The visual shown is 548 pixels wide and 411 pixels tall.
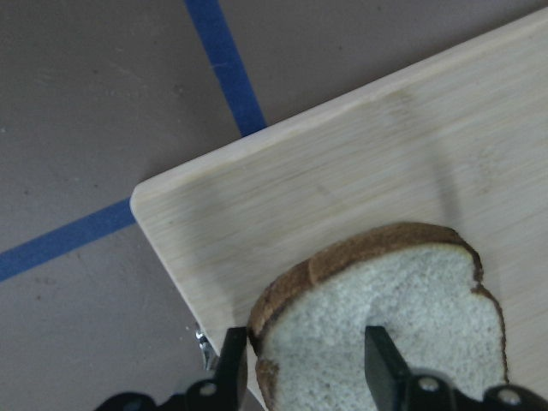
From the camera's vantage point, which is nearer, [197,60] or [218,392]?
[218,392]

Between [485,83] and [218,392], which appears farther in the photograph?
[485,83]

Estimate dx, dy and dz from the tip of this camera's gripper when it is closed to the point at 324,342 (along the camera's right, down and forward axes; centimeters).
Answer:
(0.6, -0.6, -1.0)

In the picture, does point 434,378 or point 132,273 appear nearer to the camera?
point 434,378

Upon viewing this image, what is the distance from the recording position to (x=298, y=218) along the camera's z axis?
0.143m

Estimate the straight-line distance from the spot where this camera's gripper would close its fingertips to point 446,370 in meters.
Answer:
0.062

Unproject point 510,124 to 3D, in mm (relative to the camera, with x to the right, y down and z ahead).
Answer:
(86, -30, 145)

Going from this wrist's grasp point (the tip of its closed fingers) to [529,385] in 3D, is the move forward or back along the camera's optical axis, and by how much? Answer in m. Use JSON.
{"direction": "forward", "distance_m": 0.044}

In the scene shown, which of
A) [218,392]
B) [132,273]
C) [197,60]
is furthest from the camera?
[132,273]

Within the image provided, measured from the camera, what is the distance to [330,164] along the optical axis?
13.8 cm

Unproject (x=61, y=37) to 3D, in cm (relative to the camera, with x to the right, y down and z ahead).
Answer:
(-6.6, -5.2, 12.2)

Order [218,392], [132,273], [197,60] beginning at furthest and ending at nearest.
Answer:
[132,273], [197,60], [218,392]

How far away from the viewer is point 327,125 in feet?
0.435

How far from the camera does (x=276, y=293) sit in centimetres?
14.5

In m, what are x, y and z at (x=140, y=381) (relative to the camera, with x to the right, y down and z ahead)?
(-0.060, 0.078, 0.176)

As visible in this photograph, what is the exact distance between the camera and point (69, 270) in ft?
0.493

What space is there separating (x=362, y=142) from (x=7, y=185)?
0.401ft

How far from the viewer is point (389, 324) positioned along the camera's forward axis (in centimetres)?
15.2

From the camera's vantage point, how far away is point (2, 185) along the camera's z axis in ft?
0.442

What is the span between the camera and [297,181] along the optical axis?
13.8 centimetres

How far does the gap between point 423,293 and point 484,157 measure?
0.182 feet

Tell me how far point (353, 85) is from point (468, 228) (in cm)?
7.3

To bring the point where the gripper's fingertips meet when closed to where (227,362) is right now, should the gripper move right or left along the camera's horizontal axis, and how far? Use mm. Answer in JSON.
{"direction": "left", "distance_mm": 27}

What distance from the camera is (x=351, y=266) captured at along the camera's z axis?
13.8cm

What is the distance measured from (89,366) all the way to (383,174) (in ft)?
0.472

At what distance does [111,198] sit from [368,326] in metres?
0.106

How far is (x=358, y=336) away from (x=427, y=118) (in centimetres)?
8.4
